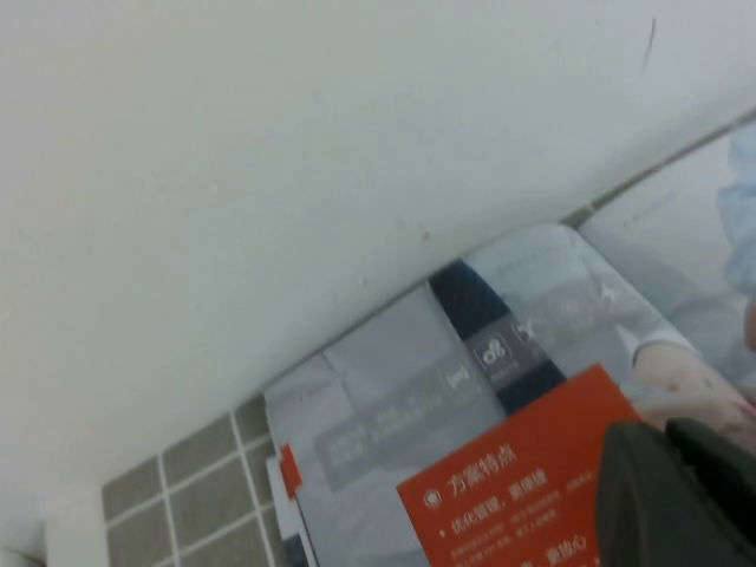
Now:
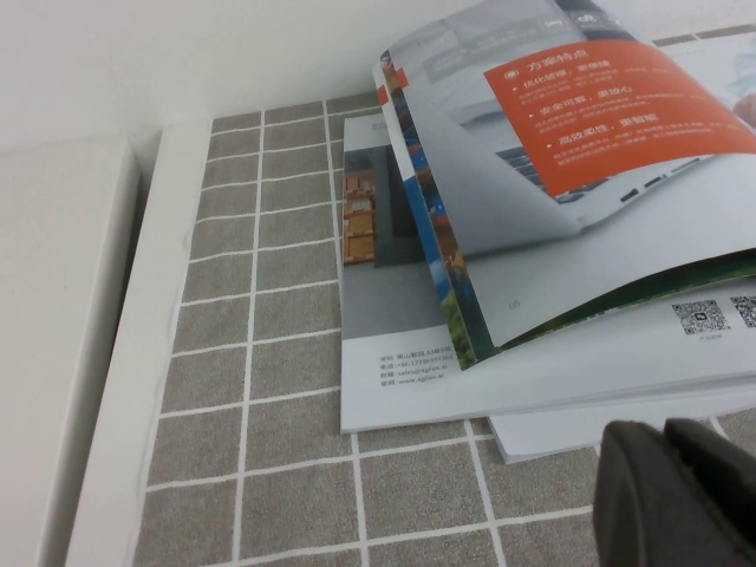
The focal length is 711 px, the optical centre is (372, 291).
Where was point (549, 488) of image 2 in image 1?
out of view
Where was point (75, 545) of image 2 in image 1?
out of view
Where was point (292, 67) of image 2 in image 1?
[174, 409]
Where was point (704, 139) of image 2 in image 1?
out of view
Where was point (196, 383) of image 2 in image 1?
out of view
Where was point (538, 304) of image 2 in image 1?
out of view
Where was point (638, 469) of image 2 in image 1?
on the gripper
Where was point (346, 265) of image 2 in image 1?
out of view
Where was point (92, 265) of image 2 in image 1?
out of view
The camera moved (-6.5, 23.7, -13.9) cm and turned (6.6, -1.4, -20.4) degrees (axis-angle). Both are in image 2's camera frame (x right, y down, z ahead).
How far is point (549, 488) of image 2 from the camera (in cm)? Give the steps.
In image 1: out of view, so can't triangulate
Estimated depth ≈ 27.6 cm
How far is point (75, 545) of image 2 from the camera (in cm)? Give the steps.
In image 1: out of view, so can't triangulate
Estimated depth ≈ 28.5 cm
